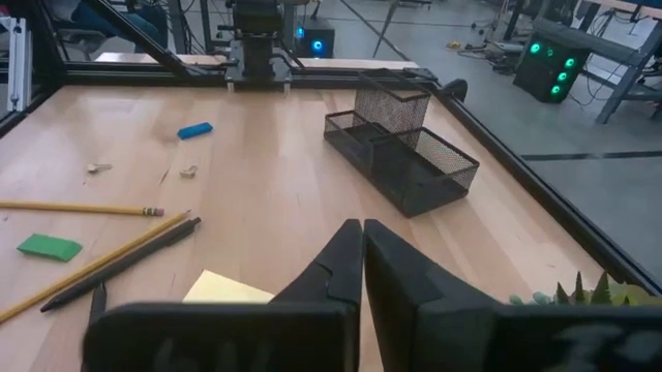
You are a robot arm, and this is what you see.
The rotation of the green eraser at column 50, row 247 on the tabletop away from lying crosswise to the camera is 10°.
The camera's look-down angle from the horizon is 38°.
